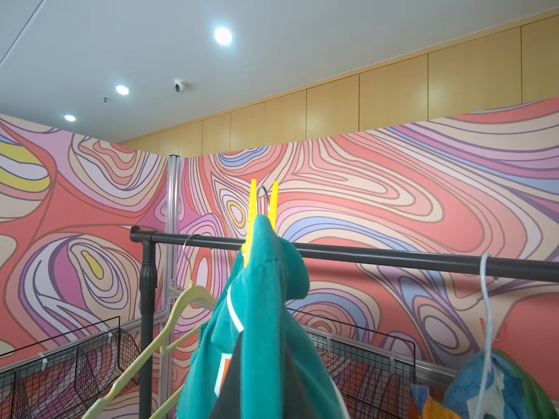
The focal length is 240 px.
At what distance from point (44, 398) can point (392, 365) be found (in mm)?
845

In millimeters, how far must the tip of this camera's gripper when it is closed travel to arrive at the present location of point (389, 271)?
544

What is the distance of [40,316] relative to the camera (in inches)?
21.61

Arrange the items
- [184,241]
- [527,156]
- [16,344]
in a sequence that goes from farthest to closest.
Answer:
[16,344] > [527,156] > [184,241]

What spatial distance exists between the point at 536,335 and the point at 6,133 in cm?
114.5

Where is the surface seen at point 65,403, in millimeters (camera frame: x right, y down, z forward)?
(-579, 491, 584)

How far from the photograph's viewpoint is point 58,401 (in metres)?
0.57

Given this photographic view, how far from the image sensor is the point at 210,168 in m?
0.83

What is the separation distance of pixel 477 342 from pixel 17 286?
1014 mm

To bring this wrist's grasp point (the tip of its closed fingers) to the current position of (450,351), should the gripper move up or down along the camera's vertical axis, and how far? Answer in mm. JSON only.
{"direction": "down", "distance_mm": 218}

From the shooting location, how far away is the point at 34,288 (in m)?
0.54

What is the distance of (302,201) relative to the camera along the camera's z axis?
67.5 cm

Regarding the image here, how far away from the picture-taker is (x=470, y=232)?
50.2 cm

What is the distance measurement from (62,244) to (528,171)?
3.474 ft

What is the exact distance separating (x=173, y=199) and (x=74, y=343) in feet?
1.62

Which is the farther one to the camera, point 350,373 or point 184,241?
point 350,373

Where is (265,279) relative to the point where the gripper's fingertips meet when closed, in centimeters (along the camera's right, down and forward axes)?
(0.2, -2.6, -0.8)

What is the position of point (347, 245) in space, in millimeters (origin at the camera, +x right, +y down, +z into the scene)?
(169, 85, 614)

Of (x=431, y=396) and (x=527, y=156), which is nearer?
(x=527, y=156)

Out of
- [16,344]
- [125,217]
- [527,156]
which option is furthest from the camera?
[125,217]

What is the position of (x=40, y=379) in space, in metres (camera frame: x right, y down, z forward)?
(-0.603, 0.399, 0.538)

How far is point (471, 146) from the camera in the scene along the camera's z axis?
1.667 feet

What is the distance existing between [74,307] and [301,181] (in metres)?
0.72

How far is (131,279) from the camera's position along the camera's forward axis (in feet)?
2.47

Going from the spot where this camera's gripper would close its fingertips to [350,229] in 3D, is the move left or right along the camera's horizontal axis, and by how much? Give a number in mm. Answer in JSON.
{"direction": "right", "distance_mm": 184}

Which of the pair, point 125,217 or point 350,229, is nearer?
point 350,229

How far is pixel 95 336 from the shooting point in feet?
2.11
